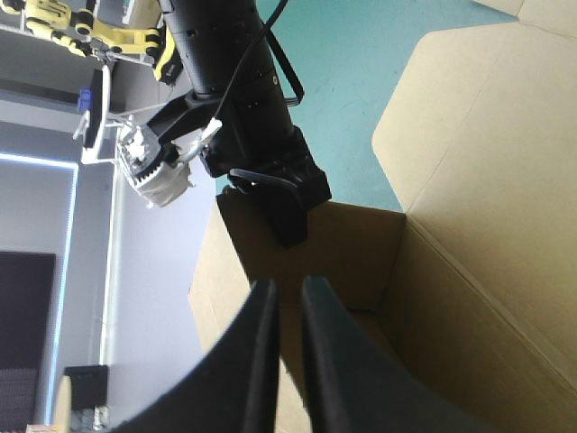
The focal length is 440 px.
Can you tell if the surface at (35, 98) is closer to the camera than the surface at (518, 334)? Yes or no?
No.
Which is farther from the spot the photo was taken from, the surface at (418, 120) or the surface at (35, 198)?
surface at (35, 198)
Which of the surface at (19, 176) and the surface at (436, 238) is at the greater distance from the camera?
surface at (19, 176)
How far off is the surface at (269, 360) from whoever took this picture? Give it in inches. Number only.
3.4
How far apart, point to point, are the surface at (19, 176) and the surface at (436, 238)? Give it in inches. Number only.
195.1
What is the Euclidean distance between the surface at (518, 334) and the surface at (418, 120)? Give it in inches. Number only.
7.6
